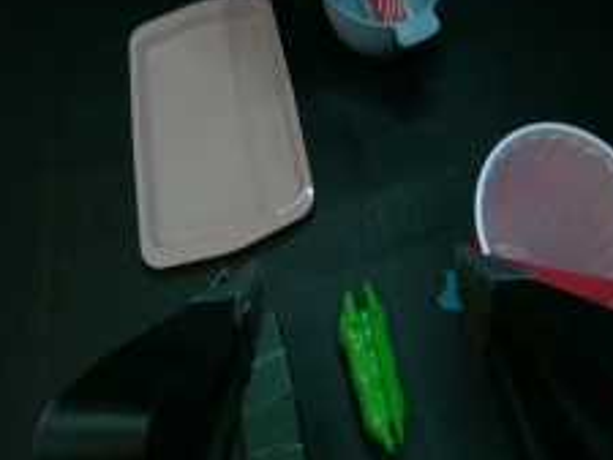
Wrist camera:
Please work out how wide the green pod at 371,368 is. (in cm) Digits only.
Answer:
3.4
